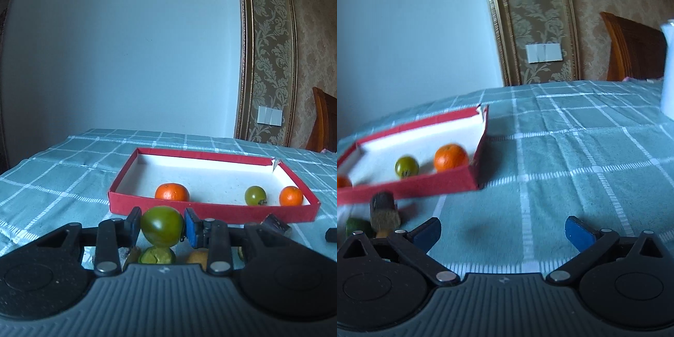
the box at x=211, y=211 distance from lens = 23 cm.
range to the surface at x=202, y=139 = 66 cm.
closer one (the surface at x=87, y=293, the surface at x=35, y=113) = The surface at x=87, y=293.
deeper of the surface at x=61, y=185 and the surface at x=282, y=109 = The surface at x=282, y=109.
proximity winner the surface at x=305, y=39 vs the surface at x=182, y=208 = The surface at x=182, y=208.
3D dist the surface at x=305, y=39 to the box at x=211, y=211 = 138 cm.
